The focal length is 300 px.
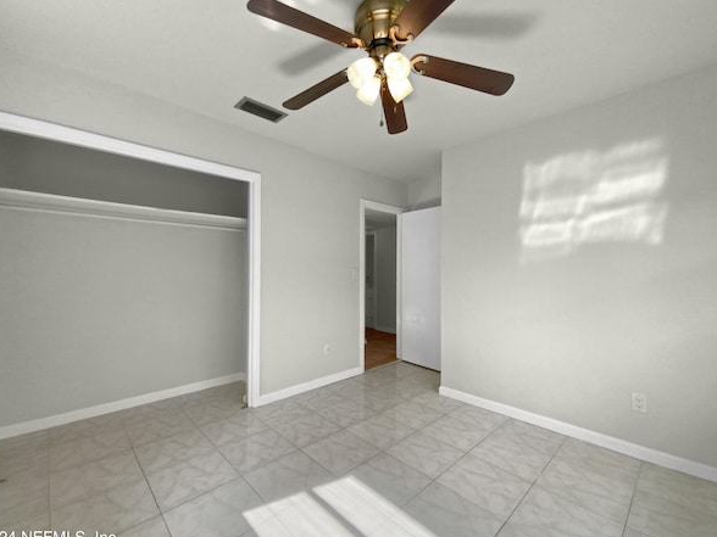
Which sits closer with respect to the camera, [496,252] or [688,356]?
[688,356]

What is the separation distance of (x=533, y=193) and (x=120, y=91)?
10.8 feet

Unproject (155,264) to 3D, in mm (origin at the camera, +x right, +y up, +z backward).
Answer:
(-2026, 33, -3006)

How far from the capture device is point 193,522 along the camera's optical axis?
1528 mm

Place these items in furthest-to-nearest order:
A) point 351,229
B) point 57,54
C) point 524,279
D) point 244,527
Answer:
point 351,229, point 524,279, point 57,54, point 244,527

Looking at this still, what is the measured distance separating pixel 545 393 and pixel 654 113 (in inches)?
87.1

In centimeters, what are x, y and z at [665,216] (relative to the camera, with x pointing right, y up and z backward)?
(206, 35, -205)

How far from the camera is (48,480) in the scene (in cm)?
183

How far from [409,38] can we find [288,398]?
305 cm

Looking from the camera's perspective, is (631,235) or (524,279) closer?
(631,235)

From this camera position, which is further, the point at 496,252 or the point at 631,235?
the point at 496,252

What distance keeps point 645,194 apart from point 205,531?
11.0 feet

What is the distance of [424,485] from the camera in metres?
1.82

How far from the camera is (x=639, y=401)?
2131mm

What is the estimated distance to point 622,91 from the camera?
2206 mm

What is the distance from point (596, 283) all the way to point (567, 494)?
57.3 inches

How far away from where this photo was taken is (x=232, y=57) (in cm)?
188

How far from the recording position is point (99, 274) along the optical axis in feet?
8.85

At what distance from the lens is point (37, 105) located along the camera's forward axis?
189 cm

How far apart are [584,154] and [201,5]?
106 inches

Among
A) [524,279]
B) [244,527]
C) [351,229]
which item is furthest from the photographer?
[351,229]

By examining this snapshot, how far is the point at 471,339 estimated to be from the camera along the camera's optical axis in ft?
9.87

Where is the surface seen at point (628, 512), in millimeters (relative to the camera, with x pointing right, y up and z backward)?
(1460, -1322, -1632)
